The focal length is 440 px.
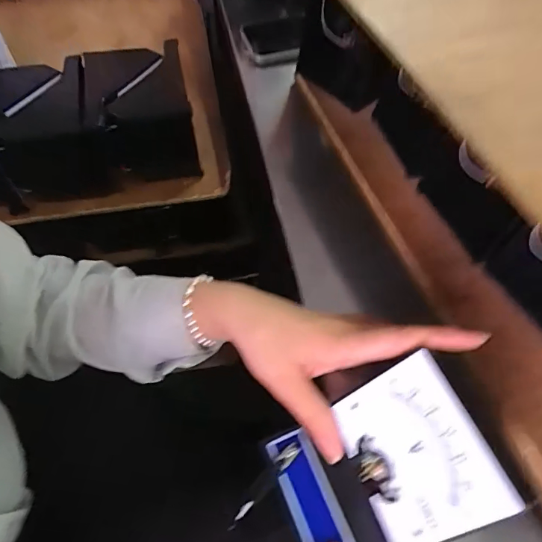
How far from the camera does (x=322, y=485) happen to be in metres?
0.291

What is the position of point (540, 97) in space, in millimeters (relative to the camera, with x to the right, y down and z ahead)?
(183, -118, 298)

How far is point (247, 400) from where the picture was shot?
483 millimetres

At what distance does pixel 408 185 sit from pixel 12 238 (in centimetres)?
36.0

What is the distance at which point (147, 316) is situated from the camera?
0.338 metres

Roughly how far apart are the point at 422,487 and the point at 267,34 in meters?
0.570

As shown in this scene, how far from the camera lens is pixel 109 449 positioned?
461 mm

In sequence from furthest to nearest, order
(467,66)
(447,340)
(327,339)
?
(467,66)
(327,339)
(447,340)

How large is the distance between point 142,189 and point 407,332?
36.0cm

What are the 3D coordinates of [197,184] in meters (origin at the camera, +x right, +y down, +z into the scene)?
(-0.088, -0.104, 0.524)

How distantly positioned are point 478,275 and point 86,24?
70.0 centimetres

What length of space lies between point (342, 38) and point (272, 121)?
0.383 ft

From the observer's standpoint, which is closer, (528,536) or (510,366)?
(528,536)

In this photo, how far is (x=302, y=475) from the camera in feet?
0.965

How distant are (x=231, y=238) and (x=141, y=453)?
0.286m

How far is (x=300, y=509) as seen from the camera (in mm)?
281

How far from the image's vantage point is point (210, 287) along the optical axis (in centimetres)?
32.9

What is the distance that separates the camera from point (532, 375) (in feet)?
1.110

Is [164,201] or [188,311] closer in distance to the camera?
[188,311]

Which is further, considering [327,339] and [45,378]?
[45,378]

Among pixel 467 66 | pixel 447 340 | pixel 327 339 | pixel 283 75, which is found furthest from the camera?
pixel 283 75

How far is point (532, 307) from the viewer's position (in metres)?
0.402

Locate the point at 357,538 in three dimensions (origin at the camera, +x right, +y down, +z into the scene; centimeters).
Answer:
(5.4, 16.7, 27.3)
